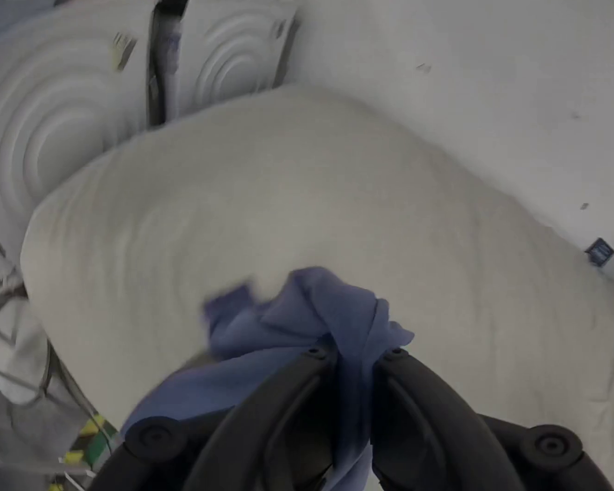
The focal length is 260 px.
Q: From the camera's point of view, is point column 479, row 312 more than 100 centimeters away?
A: no
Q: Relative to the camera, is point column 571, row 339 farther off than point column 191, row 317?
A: yes
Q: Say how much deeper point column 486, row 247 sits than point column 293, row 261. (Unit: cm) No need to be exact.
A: In this image, point column 486, row 247 is behind point column 293, row 261 by roughly 15 centimeters.
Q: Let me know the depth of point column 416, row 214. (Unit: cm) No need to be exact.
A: Relative to the camera, point column 416, row 214 sits at a depth of 61 centimeters.
